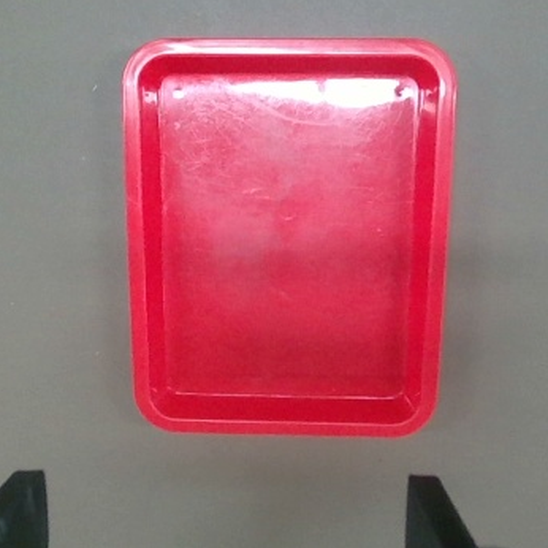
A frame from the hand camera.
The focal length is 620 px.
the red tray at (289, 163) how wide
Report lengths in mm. About 262 mm
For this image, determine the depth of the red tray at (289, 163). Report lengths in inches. About 20.6 in
